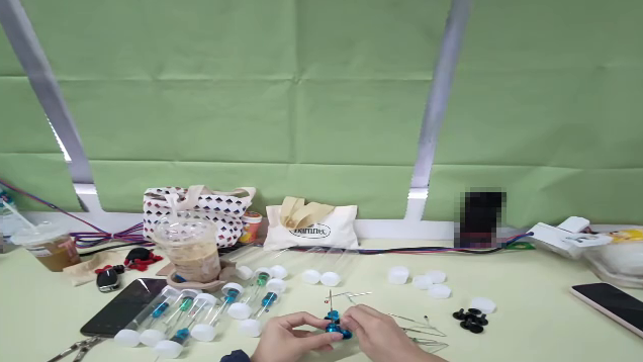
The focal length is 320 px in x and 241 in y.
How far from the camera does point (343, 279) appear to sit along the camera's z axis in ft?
1.83

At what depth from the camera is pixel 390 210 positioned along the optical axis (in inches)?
27.68

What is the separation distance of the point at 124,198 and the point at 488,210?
79.1cm

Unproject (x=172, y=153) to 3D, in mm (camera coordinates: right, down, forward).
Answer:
(-318, -72, 719)

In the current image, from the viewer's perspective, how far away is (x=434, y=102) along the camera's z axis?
2.276 feet

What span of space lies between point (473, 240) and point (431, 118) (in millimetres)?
348

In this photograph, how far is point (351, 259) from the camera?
24.71 inches

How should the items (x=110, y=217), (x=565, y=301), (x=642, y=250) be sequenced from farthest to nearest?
(x=110, y=217) > (x=642, y=250) > (x=565, y=301)

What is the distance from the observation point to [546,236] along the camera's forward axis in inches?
24.88

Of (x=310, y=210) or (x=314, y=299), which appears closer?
(x=314, y=299)

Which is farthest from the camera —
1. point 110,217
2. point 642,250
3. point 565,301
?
point 110,217

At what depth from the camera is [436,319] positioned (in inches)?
17.45

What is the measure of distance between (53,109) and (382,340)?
867mm

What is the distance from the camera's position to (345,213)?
695mm

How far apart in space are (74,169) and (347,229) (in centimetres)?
65.8

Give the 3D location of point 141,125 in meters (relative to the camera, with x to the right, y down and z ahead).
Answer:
(-0.362, -0.139, 0.697)

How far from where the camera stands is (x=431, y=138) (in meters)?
0.72

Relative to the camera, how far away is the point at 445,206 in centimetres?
70.5

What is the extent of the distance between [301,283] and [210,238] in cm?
19.1

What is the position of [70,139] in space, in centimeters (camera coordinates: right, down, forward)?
(-55.5, -11.6, 75.2)

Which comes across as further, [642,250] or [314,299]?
[642,250]

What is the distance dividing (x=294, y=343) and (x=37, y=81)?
83.0 centimetres

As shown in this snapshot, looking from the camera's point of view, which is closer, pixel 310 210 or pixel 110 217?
pixel 310 210
